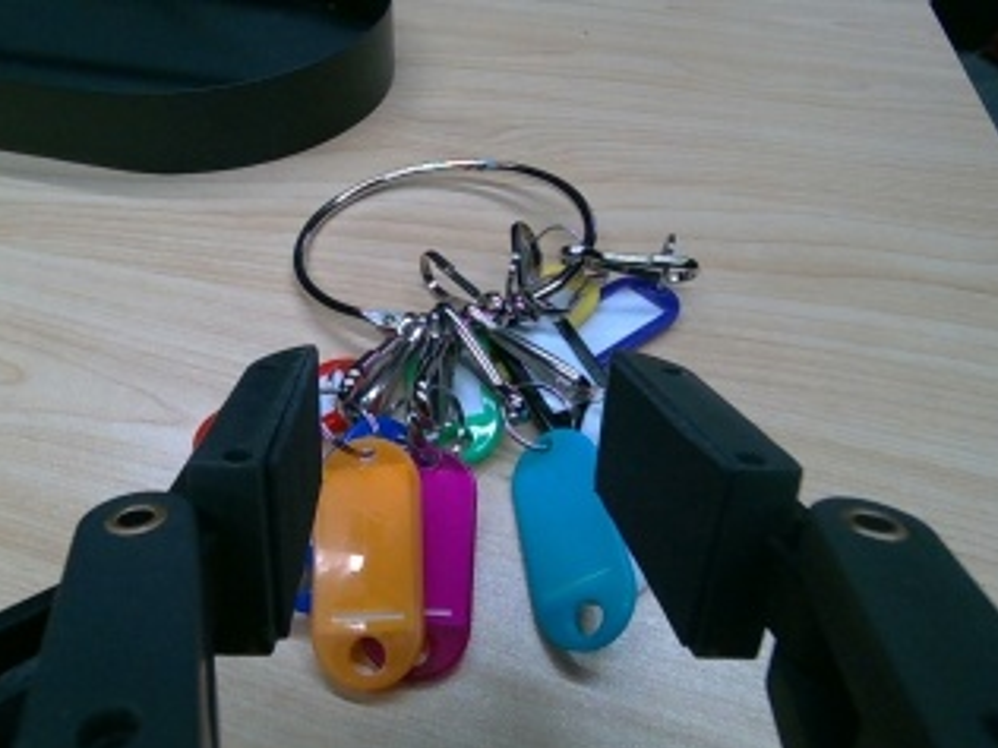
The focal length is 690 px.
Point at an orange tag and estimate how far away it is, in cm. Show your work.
Position in the image: (367, 626)
Endpoints: (366, 440), (366, 689)
Size in the image = 689 - 440 = 249 px
True size ≈ 4.7 cm
Depth = focal length * true size / size in the image = 690 * 4.7 / 249 = 13.0 cm
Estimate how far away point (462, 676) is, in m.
0.130
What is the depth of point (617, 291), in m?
0.191
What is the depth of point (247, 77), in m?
0.288
